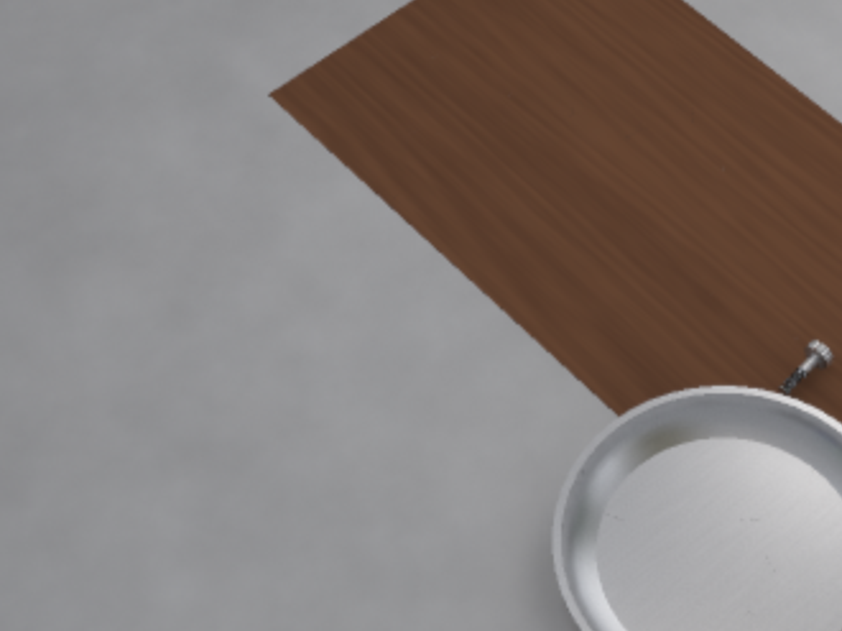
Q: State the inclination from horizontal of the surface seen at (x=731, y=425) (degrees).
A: 25°
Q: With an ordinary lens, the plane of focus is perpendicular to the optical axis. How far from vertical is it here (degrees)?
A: 56°
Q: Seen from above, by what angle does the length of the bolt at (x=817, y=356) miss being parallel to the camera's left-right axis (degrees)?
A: 45°
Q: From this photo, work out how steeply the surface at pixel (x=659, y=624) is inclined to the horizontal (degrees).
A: 0°
